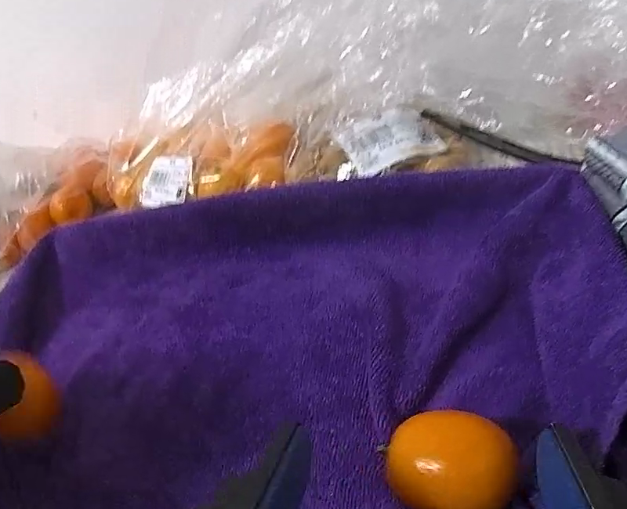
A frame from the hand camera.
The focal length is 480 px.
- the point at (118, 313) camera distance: 10 in
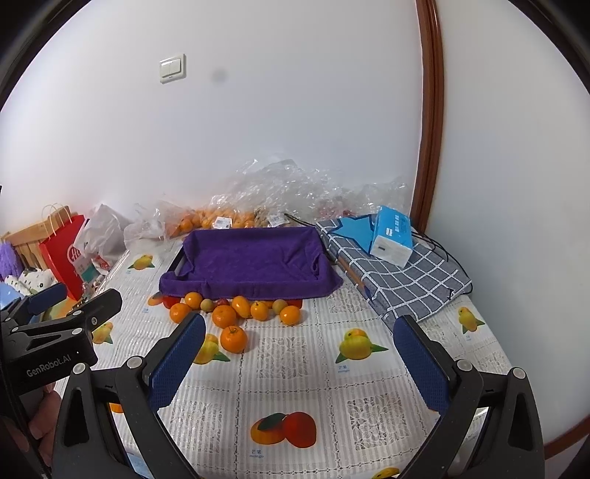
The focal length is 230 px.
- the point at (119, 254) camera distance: 25 in
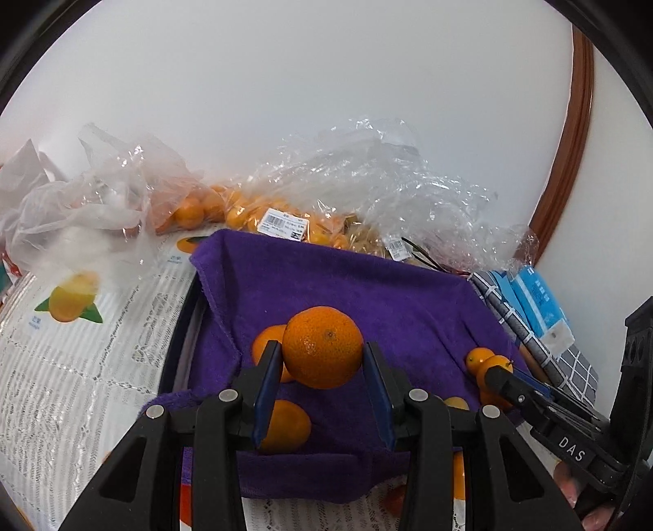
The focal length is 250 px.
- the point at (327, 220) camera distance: 13 in
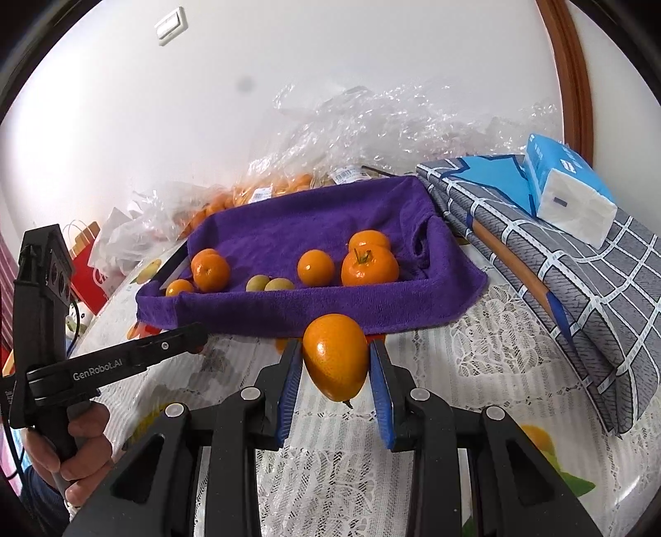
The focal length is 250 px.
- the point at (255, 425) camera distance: 3 in
